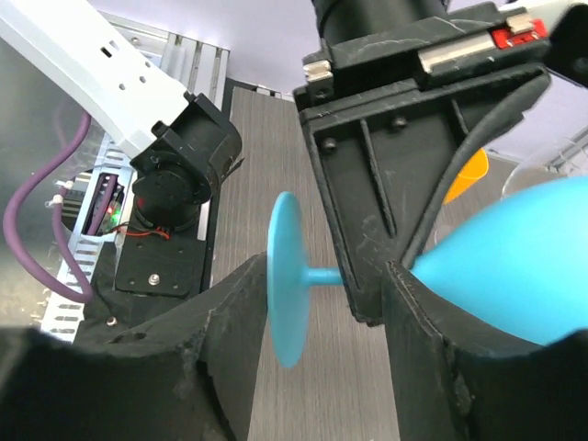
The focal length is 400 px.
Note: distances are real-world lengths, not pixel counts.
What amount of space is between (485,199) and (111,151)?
570 mm

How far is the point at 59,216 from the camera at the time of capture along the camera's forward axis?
41.7 cm

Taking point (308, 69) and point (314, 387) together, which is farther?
point (314, 387)

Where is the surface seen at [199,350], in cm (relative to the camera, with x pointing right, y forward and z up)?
(-1.7, 7.4, -2.4)

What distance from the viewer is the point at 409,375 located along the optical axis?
0.326ft

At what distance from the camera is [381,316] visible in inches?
6.11

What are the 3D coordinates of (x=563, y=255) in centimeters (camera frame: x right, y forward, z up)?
(8.8, 12.1, -1.2)

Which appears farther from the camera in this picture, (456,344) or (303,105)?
(303,105)

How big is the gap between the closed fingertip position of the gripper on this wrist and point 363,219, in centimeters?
2.6

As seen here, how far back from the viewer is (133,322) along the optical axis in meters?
0.387

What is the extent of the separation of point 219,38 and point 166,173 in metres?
0.377

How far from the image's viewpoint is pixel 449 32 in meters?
0.144

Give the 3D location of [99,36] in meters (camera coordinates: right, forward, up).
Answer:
(-0.145, 0.312, 0.138)

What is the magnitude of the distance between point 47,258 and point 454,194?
42.3 cm

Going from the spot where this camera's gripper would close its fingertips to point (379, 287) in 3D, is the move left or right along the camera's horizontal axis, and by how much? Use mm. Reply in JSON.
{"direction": "right", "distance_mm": 22}

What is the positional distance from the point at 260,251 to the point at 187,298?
0.099 metres

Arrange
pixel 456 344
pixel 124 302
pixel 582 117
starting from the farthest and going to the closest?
pixel 582 117 > pixel 124 302 > pixel 456 344

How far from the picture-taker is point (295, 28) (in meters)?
0.610

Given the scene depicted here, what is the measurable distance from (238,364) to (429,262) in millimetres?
86

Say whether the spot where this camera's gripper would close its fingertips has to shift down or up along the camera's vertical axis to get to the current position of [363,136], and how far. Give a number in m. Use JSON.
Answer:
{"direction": "up", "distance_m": 0.050}

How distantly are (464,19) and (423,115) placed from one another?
38 mm

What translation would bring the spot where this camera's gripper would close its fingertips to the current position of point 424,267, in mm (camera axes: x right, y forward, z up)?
(39, 3, -1)

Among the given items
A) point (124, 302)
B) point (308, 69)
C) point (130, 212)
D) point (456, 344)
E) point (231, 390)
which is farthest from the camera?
point (130, 212)

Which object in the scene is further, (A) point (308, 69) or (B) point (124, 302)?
(B) point (124, 302)

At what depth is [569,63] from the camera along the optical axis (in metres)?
0.171

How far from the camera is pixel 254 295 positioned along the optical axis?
0.401 feet

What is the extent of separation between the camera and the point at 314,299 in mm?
459
